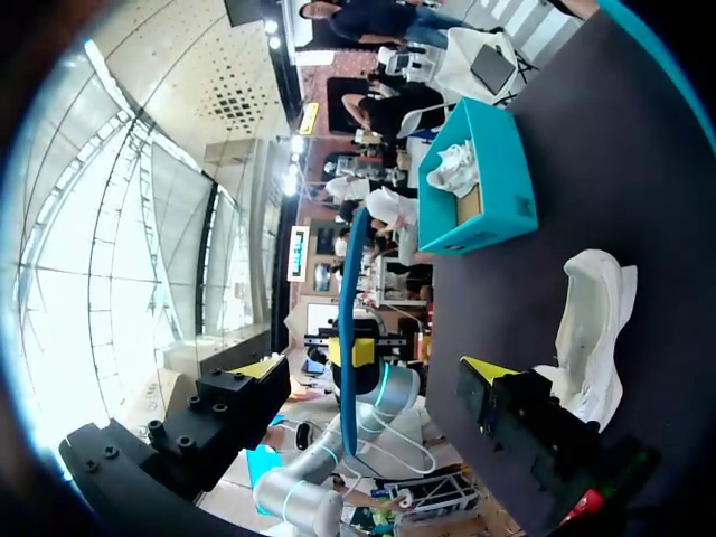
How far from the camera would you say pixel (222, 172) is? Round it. 4.6 m
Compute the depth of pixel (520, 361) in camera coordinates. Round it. 0.4 m
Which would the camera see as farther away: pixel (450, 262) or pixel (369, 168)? pixel (369, 168)
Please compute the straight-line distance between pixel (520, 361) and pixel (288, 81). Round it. 6.6 m
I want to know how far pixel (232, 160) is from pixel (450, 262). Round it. 6.1 m
